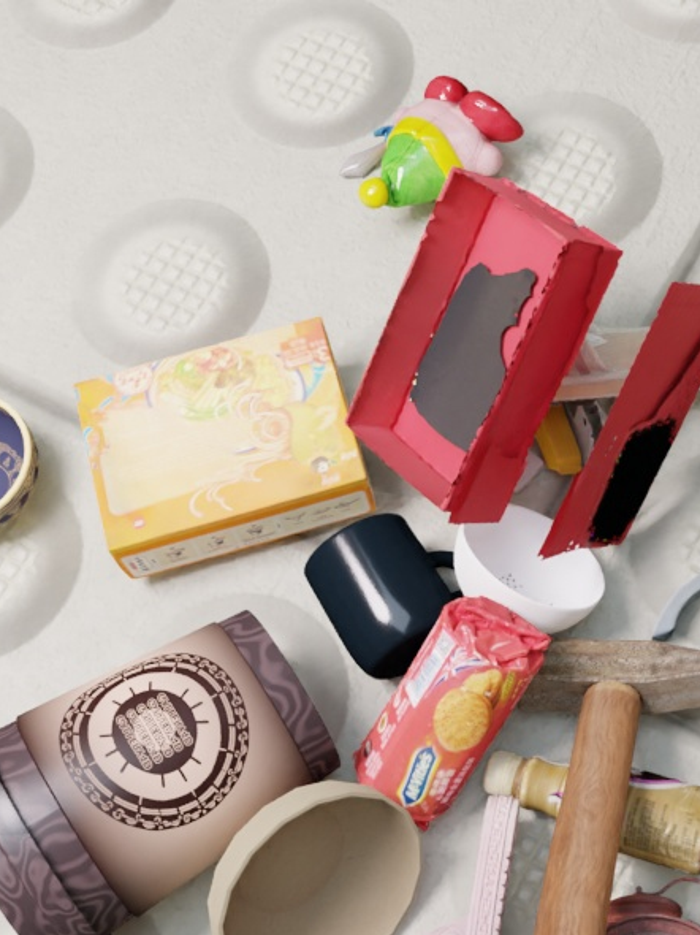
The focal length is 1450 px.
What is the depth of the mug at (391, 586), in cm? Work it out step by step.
Edge pixels: (451, 552), (363, 672)
Actual size: about 10.8 cm
Size in pixels = sqrt((451 - 363)^2 + (672 - 552)^2) = 149 px
Depth = focal length * actual size / size in pixels = 1450 * 10.8 / 149 = 105.1 cm
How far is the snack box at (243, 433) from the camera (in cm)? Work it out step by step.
Edge pixels: (93, 486), (348, 414)
Actual size: about 20.1 cm
Size in pixels = sqrt((348 - 93)^2 + (486 - 414)^2) = 265 px
Depth = focal length * actual size / size in pixels = 1450 * 20.1 / 265 = 110.0 cm
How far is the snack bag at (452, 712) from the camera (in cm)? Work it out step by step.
Edge pixels: (508, 608), (388, 799)
Actual size: about 15.5 cm
Size in pixels = sqrt((508 - 388)^2 + (799 - 608)^2) = 226 px
Depth = focal length * actual size / size in pixels = 1450 * 15.5 / 226 = 99.4 cm
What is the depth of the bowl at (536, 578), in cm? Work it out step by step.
Edge pixels: (456, 533), (601, 600)
Actual size: about 11.6 cm
Size in pixels = sqrt((601 - 456)^2 + (600 - 533)^2) = 160 px
Depth = focal length * actual size / size in pixels = 1450 * 11.6 / 160 = 105.1 cm
